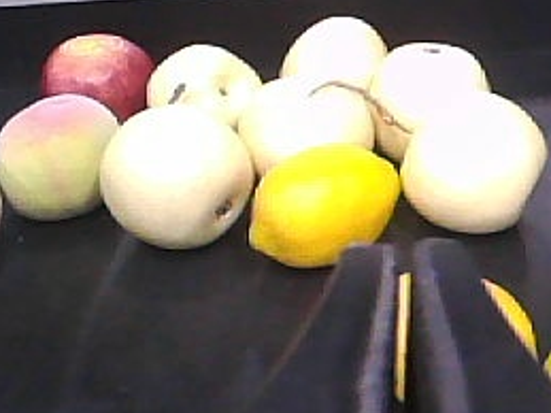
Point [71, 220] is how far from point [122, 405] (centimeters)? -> 17.8 cm
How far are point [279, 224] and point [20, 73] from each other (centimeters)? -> 36.3 cm
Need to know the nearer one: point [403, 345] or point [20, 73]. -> point [403, 345]
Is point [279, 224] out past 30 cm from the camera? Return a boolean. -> true
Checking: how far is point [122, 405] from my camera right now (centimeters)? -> 53.7 cm
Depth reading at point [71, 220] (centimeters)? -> 68.4 cm
